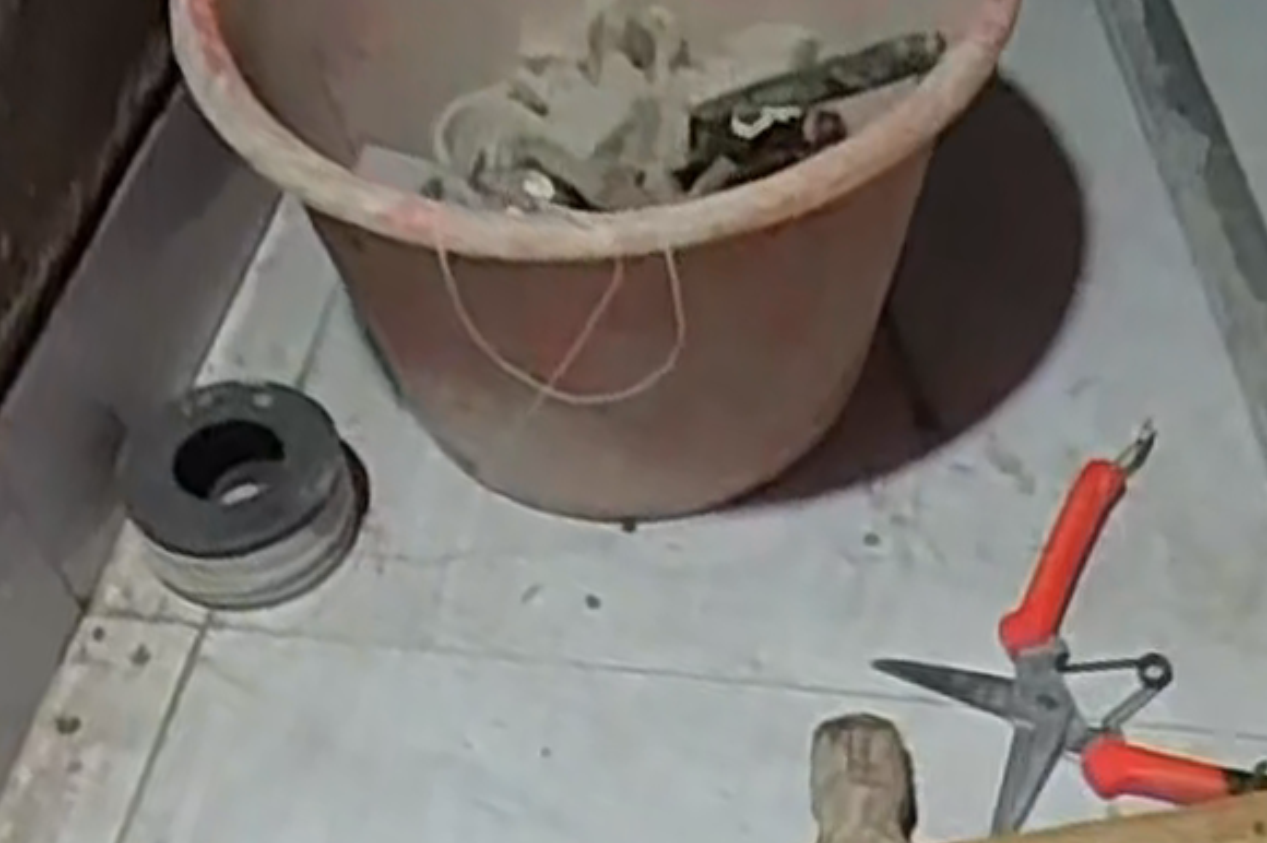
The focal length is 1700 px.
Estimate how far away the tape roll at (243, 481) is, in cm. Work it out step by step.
Endpoints: (118, 489), (367, 489)
Physical size ≈ 9.8 cm
Apparent size = 367 − 118 = 249 px
Distance from the camera = focal length × physical size / apparent size = 1700 × 9.8 / 249 = 66.9 cm
